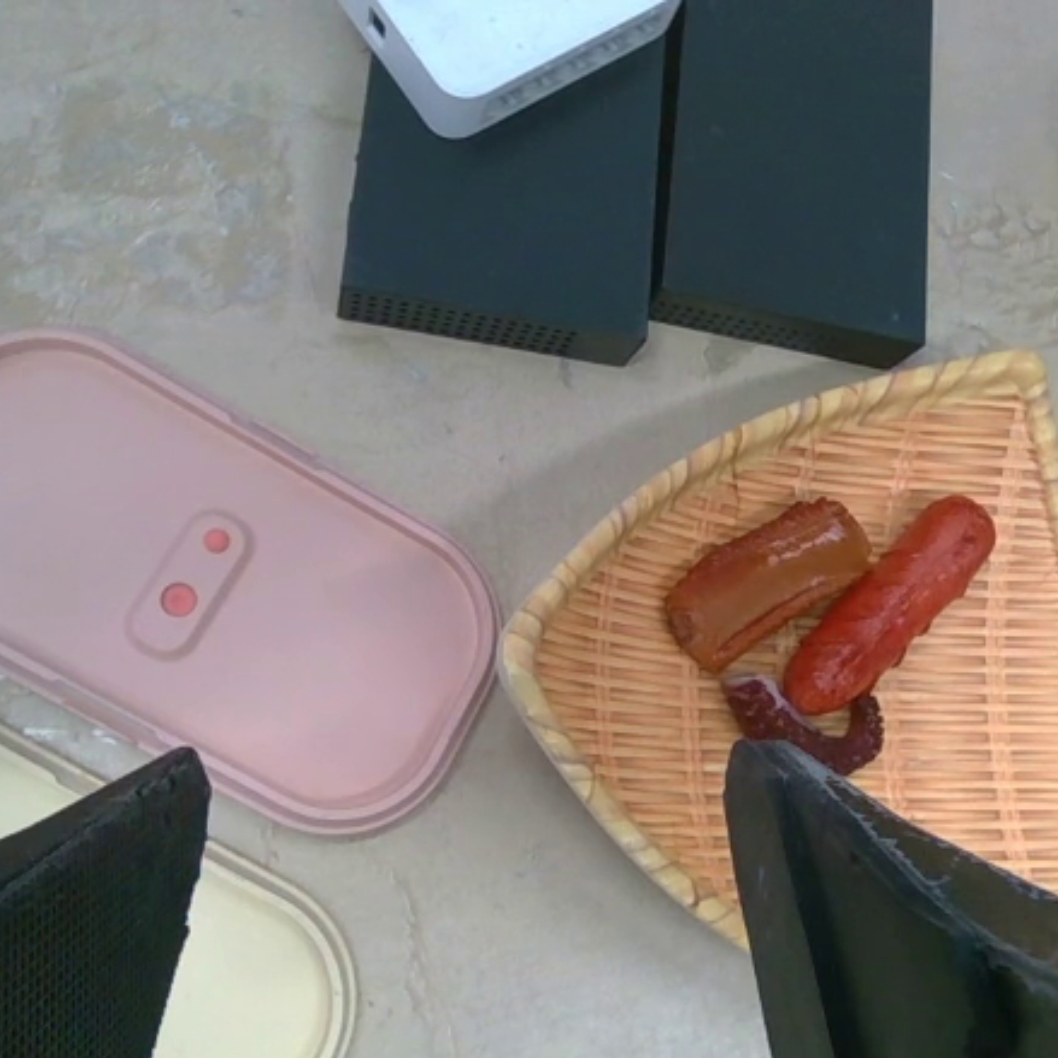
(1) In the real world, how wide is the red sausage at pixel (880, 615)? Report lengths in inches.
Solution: 1.0 in
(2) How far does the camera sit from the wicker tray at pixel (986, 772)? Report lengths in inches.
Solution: 14.0 in
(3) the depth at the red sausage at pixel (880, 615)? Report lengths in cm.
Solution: 33.2 cm
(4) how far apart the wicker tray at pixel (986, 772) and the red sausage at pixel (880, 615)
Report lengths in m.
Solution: 0.074 m
